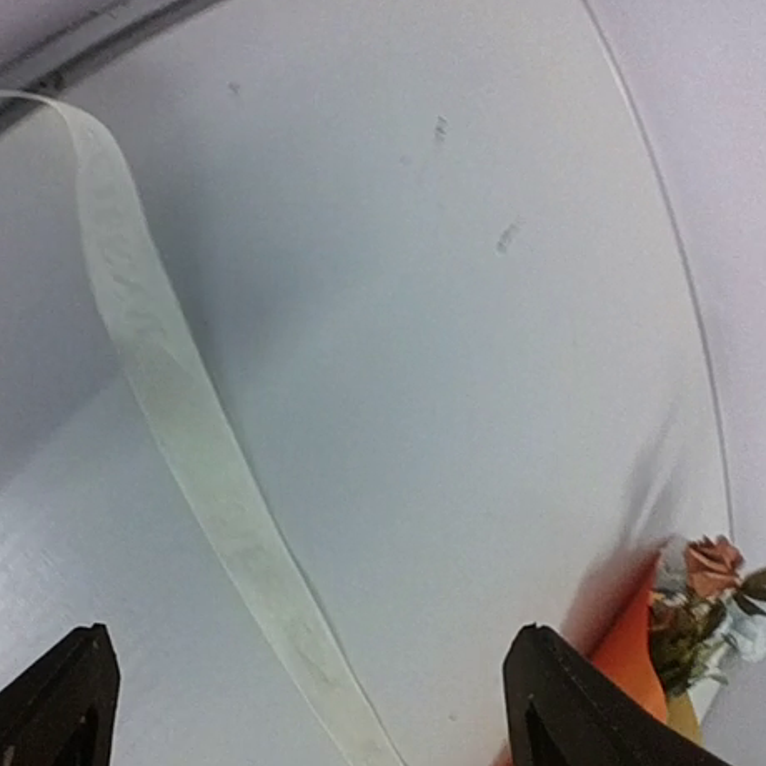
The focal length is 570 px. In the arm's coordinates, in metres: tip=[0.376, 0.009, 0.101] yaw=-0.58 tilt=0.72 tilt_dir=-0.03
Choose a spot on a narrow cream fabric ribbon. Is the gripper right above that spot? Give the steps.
Narrow cream fabric ribbon: at (135, 297)
Where the gripper would land: (136, 510)
Error right in the picture ≈ 0.003 m
Error up in the picture ≈ 0.068 m
Picture right, in the arm's axes = (cos(yaw), sin(yaw)) = (cos(-0.58), sin(-0.58)) = (0.836, -0.548)
Picture up, in the arm's axes = (-sin(yaw), cos(yaw)) = (0.548, 0.836)
Move = error right * picture right + error up * picture up = 0.003 * (0.836, -0.548) + 0.068 * (0.548, 0.836) = (0.040, 0.055) m
New position = tip + move = (0.376, 0.009) + (0.040, 0.055) = (0.416, 0.064) m
Distance to move = sqrt(0.040^2 + 0.055^2) = 0.068 m
Lined up (within 0.02 m)? 0.068 >= 0.02, so no
